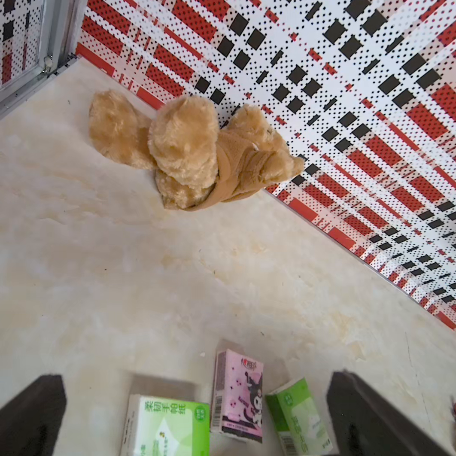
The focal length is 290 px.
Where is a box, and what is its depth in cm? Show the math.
Position in the image: (166, 436)
Opposite edges: (123, 435), (209, 437)
Apparent size = sqrt((209 - 123)**2 + (437 - 435)**2) = 86 px
Physical size ~ 7.8 cm
Depth = focal length * physical size / apparent size = 290 * 7.8 / 86 = 26.3 cm
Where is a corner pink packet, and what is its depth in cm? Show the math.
Position in the image: (238, 372)
Opposite edges: (212, 394), (262, 397)
Apparent size = sqrt((262 - 212)**2 + (397 - 394)**2) = 50 px
Physical size ~ 5.5 cm
Depth = focal length * physical size / apparent size = 290 * 5.5 / 50 = 31.9 cm
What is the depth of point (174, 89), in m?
0.501
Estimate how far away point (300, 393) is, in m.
0.339
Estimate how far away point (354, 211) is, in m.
0.591
